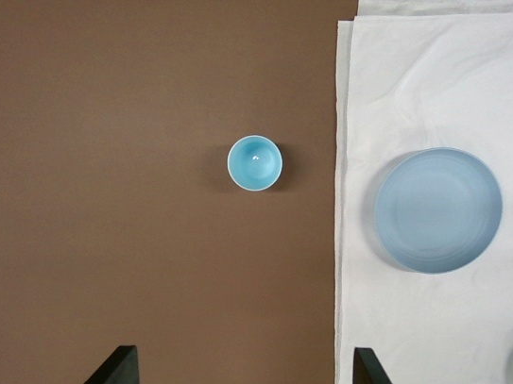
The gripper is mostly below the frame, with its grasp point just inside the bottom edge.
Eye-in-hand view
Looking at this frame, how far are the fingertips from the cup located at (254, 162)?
449 mm from the fingertips.
